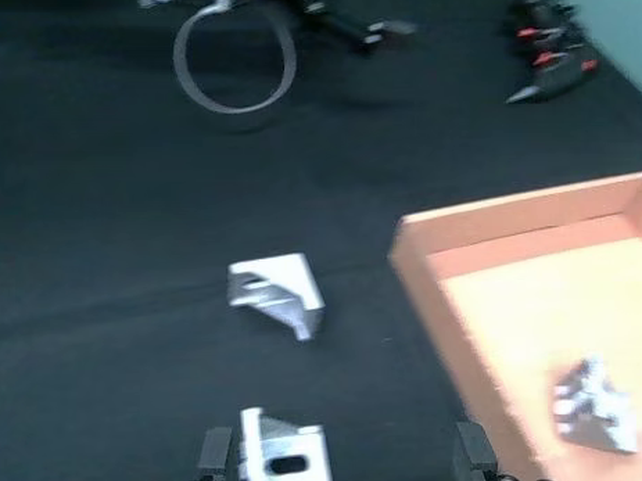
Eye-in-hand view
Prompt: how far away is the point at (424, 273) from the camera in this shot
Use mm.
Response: roughly 325 mm

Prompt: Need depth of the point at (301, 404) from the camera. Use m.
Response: roughly 0.293 m

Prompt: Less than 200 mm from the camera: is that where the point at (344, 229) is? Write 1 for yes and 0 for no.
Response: 0

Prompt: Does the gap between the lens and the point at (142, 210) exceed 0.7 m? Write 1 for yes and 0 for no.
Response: 0

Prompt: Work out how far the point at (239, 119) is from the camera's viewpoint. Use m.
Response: roughly 0.432 m

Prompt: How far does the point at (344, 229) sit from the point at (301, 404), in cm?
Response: roughly 13.0 cm

